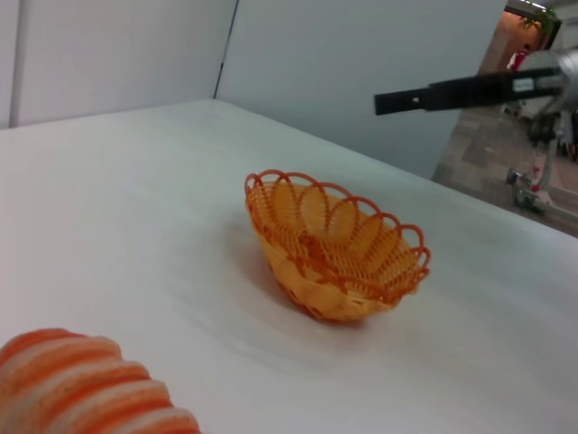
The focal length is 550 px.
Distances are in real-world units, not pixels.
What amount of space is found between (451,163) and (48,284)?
135.64 inches

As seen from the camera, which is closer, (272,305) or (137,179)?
(272,305)

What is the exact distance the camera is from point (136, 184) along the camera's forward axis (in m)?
0.484

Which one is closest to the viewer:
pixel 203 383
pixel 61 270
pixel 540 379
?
pixel 203 383

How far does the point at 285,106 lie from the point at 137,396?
68.7cm

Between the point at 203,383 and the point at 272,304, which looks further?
the point at 272,304

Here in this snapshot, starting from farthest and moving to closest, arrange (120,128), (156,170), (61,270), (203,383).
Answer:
(120,128)
(156,170)
(61,270)
(203,383)

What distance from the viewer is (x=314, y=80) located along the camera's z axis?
2.731ft

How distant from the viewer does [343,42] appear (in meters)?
0.806

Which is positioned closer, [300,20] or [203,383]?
[203,383]

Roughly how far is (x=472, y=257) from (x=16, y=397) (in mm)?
460

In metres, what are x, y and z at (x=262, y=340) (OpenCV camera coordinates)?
(-0.016, 0.074, 0.332)

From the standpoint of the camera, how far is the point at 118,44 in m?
0.607

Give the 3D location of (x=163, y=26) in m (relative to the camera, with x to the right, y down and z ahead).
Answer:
(-0.150, -0.228, 0.670)

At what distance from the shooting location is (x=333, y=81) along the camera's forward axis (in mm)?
827

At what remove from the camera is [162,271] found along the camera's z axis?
36.9 centimetres

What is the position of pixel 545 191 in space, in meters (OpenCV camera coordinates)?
(1.498, -0.147, 3.295)

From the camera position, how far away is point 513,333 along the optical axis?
1.437 feet

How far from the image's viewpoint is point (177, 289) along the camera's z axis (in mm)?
354

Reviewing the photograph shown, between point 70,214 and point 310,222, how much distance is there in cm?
18.5

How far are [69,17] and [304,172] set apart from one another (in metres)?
0.295

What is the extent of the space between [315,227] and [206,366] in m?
0.191

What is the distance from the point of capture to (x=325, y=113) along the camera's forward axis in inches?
33.25
